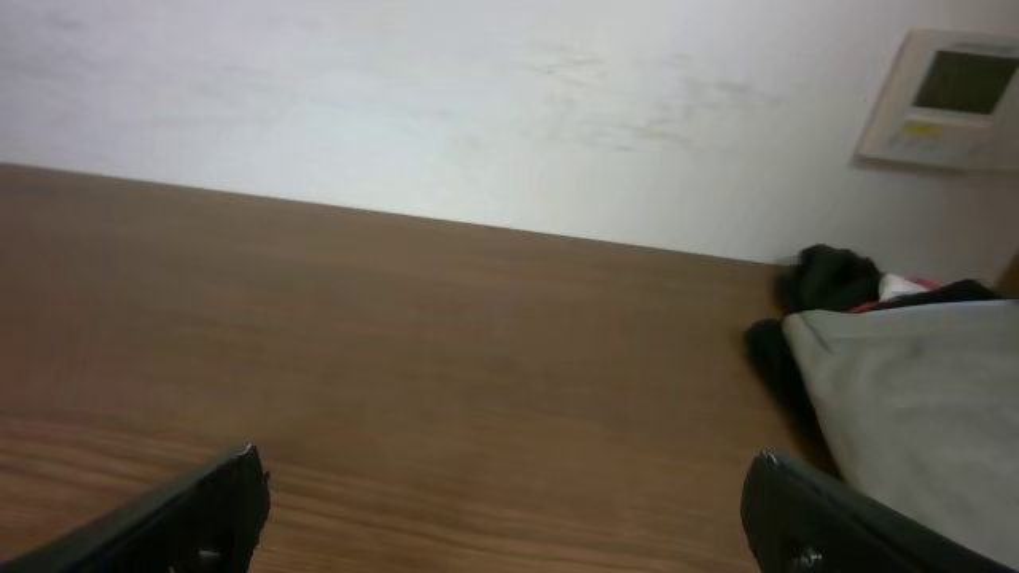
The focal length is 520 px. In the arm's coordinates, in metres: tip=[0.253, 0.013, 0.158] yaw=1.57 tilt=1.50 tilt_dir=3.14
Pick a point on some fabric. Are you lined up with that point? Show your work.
Fabric: pixel (911, 373)
Spot straight below the gripper: below the picture
Error right in the picture ≈ 0.309 m
Error up in the picture ≈ 0.234 m
Picture right, in the arm's axes = (cos(yaw), sin(yaw)) = (cos(1.57), sin(1.57)) = (0.001, 1.000)
Picture up, in the arm's axes = (-sin(yaw), cos(yaw)) = (-1.000, 0.001)
Move = error right · picture right + error up · picture up = 0.309 · (0.001, 1.000) + 0.234 · (-1.000, 0.001) = (-0.234, 0.309) m
New position = tip + move = (0.253, 0.013) + (-0.234, 0.309) = (0.019, 0.322) m
Distance to move = √((-0.234)² + 0.309²) = 0.388 m
Lined up (within 0.02 m)? 0.388 ≥ 0.02, so no
